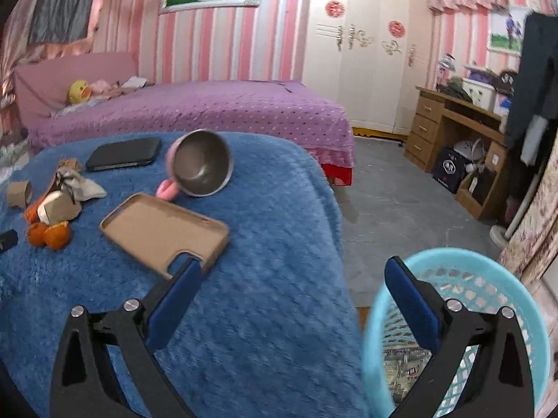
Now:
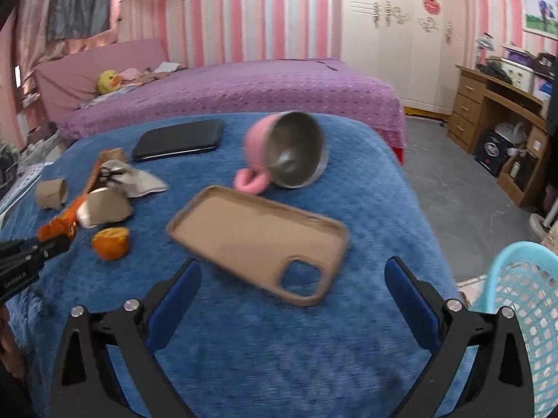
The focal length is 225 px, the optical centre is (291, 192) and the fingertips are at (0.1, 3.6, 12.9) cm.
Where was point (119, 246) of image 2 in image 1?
[63, 236]
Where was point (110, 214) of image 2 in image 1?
[61, 213]
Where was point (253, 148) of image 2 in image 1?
[168, 161]
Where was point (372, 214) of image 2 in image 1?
[259, 219]
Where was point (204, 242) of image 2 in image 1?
[123, 236]
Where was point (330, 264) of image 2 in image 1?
[208, 257]
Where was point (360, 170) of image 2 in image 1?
[264, 181]
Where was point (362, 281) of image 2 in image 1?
[235, 273]
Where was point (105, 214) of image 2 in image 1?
[57, 213]
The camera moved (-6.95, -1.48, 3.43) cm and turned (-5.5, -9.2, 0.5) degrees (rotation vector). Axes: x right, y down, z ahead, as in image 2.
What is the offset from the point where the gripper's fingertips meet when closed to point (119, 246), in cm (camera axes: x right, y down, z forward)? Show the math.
Match in image 1: (63, 236)
Lens distortion: too large to triangulate
Depth by eye ≈ 15.4 cm
Right of the camera ≈ -15.5 cm
Down from the camera ≈ 4.8 cm
From the fingertips = (right, down, depth) - fingertips = (-15.5, 4.8, 15.4) - (0.1, 3.6, 12.9) = (-15.6, 1.2, 2.5) cm
Between the fingers? no
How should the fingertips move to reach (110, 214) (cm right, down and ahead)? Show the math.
Match in image 1: (61, 213)
Lens distortion: too large to triangulate
Depth by eye ≈ 17.8 cm
Right of the camera ≈ -19.1 cm
Down from the camera ≈ 2.3 cm
From the fingertips = (right, down, depth) - fingertips = (-19.1, 2.3, 17.8) - (0.1, 3.6, 12.9) = (-19.2, -1.3, 4.9) cm
Between the fingers? no
